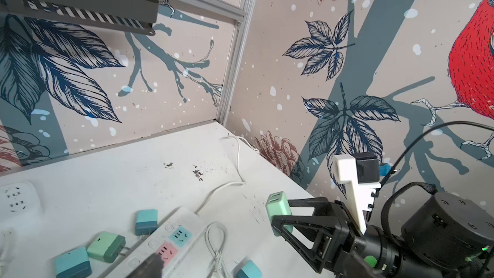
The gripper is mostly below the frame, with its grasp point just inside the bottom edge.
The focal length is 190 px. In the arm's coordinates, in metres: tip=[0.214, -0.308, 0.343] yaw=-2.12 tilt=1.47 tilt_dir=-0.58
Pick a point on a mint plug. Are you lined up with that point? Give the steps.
Mint plug: at (276, 206)
Spot straight below the gripper: below the image
Offset right in the image ≈ 0.063 m
Offset up in the image ≈ 0.124 m
Image right, in the arm's axes = (cos(yaw), sin(yaw)) = (cos(-2.12), sin(-2.12)) = (-0.522, -0.853)
Image up, in the arm's axes = (-sin(yaw), cos(yaw)) = (0.853, -0.522)
Move = offset right × image right + offset up × image up = 0.063 × (-0.522, -0.853) + 0.124 × (0.853, -0.522) = (0.073, -0.118) m
Goal = tip + move = (0.214, -0.308) + (0.073, -0.118) = (0.287, -0.426) m
Distance to move = √(0.073² + (-0.118)²) = 0.139 m
Lined up (within 0.02 m)? 0.139 ≥ 0.02, so no
